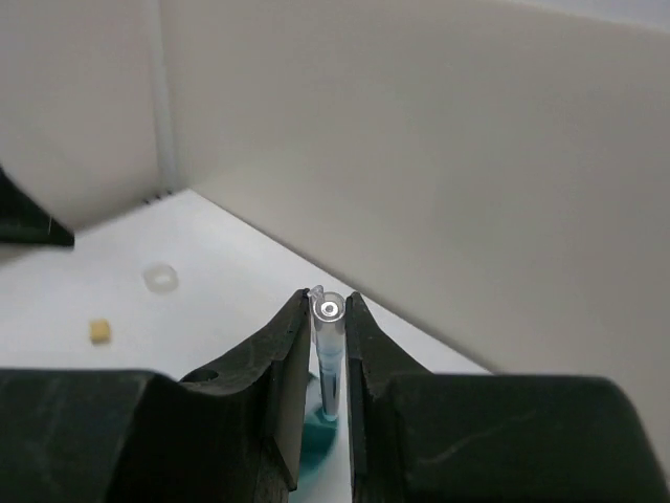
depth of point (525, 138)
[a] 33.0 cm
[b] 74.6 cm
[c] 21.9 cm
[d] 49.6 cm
[d]
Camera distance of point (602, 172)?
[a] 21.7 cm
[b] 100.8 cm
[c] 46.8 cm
[c]
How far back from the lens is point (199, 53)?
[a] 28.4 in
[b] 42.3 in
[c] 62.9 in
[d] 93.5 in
[a]
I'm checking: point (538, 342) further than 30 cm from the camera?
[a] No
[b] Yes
[b]
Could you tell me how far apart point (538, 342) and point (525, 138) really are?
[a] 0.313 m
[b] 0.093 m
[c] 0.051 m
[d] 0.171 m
[a]
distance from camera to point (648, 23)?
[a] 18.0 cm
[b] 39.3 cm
[b]
